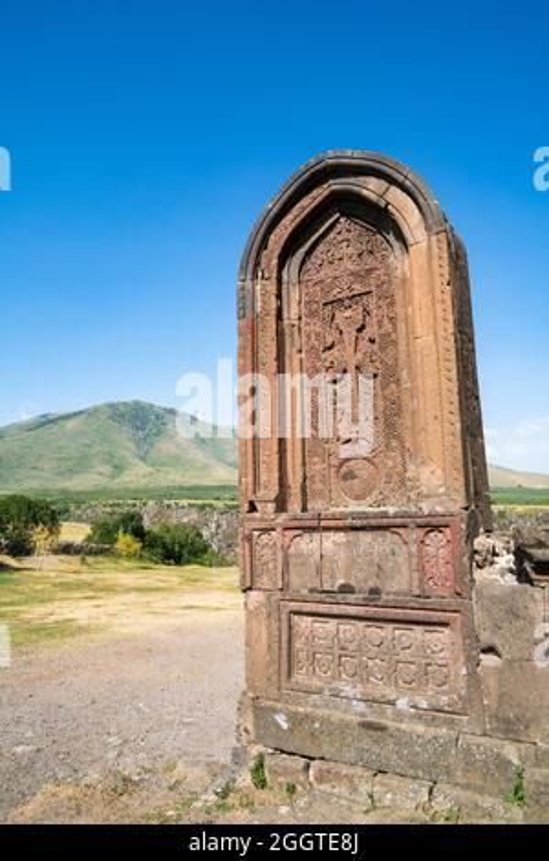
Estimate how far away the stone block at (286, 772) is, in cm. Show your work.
Edges: (264, 770), (309, 770)
Real size: about 36.0 cm
Apparent size = 309 - 264 = 45 px
Focal length: about 600 px
Distance from the camera = focal length * real size / apparent size = 600 * 36.0 / 45 = 480.0 cm
